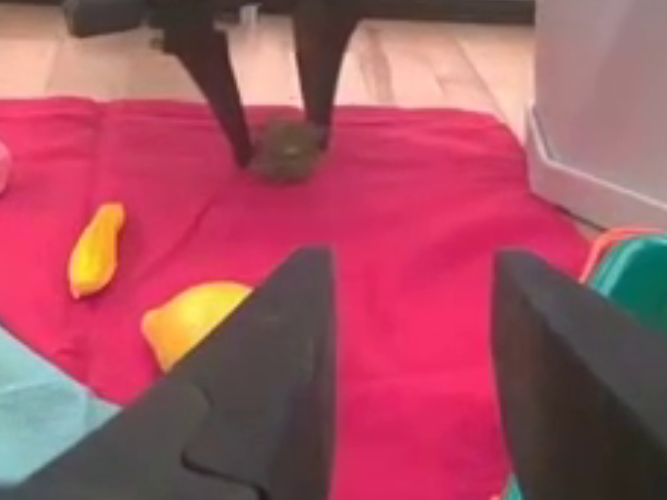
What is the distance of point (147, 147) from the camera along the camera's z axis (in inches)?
19.31

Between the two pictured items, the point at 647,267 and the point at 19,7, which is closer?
the point at 647,267

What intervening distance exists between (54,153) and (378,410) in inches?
8.86

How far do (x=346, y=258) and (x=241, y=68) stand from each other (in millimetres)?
209

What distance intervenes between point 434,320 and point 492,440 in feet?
0.223

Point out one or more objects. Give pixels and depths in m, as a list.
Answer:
- table (387, 71): 0.606 m

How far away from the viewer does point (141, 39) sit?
2.011 feet

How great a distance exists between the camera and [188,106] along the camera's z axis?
53.1 centimetres

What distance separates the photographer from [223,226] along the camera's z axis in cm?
44.0

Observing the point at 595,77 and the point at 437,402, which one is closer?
the point at 437,402

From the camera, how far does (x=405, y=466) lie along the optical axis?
1.100 feet

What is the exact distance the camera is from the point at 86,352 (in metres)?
0.361

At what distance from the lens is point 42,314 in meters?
0.375

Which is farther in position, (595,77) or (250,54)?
(250,54)

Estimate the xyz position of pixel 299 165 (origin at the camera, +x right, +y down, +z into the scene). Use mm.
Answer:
(-17, -43, 477)

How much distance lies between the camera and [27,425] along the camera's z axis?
329 millimetres

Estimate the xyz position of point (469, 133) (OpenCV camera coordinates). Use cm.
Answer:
(7.7, -6.7, 53.9)

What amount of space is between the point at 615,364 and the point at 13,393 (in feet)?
0.968
